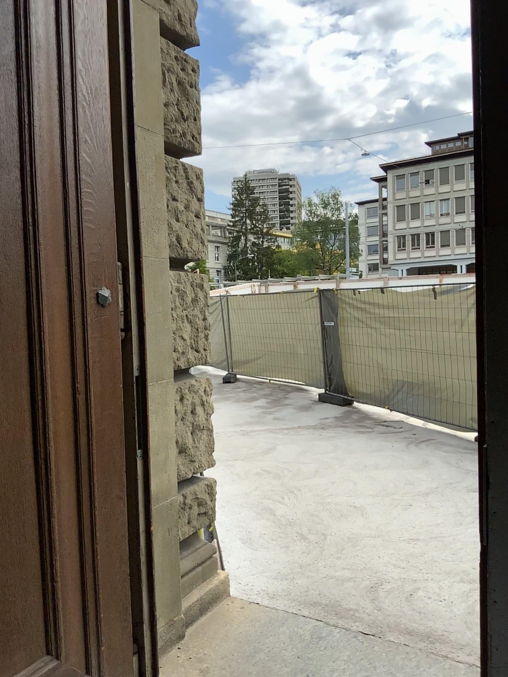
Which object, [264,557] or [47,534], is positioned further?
[264,557]

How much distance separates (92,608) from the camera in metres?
1.73

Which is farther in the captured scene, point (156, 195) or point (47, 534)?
point (156, 195)

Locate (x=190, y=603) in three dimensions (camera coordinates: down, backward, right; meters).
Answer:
(1.23, -2.59, -0.30)

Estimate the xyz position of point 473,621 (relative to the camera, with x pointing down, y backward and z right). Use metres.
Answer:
(1.30, -2.57, 1.00)

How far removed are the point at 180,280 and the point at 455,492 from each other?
10.2 feet

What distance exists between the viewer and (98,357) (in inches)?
69.0

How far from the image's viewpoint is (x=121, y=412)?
1.86m

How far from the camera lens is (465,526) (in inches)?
147

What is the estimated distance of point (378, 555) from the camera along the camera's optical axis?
3.31 meters

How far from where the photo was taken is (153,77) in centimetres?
231

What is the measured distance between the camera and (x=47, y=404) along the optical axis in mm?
1558

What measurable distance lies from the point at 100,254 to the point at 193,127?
3.68ft

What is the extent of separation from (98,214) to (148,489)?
98 centimetres

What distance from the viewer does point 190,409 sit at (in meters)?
2.64

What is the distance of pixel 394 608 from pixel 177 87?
263cm

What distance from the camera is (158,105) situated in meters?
2.36

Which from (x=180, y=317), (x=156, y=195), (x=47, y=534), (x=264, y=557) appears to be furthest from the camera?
(x=264, y=557)

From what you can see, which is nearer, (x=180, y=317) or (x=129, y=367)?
(x=129, y=367)

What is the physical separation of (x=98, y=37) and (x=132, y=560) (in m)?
1.71

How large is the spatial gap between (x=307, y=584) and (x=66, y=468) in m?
1.80

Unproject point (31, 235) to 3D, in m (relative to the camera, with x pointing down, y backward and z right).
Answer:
(-0.27, -1.52, -0.60)

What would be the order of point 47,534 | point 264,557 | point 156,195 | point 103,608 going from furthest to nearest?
point 264,557
point 156,195
point 103,608
point 47,534
